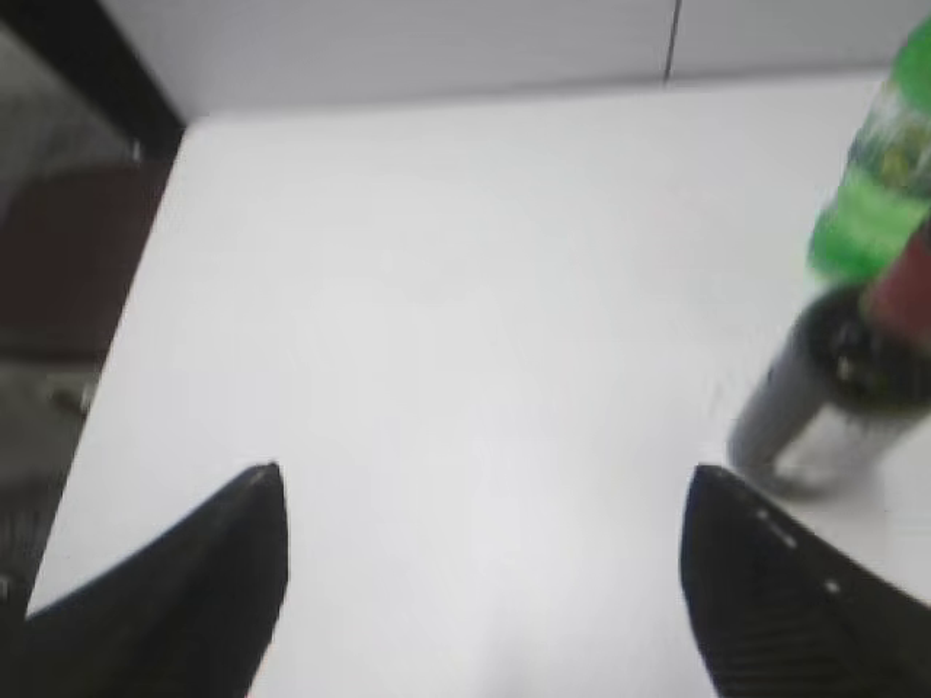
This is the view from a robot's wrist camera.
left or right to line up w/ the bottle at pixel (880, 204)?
Right
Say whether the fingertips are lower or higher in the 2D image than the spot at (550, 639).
Higher
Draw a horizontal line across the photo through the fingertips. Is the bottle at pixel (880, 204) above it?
Yes
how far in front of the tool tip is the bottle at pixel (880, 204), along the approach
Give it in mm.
Around 249 millimetres
